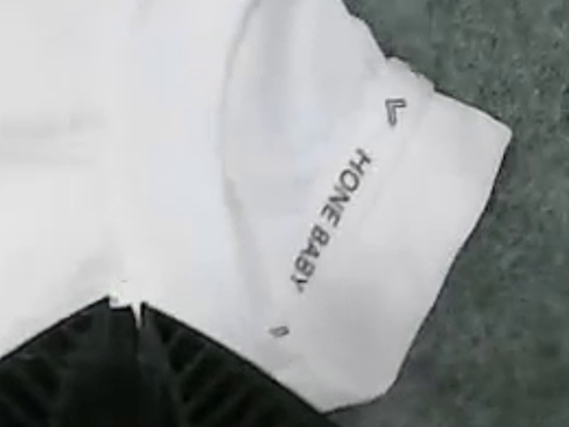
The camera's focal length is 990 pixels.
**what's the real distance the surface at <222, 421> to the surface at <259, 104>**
Approximately 10.4 cm.

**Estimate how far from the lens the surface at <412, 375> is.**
The depth is 22.1 cm.

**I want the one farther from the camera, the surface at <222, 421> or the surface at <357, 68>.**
I'd go with the surface at <357, 68>.

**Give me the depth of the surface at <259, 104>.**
20.5 cm.

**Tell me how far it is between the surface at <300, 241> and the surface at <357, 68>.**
Close to 3.8 cm.

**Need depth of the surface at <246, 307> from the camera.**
Approximately 21.0 cm.

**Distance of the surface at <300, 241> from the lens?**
21.1 cm from the camera.

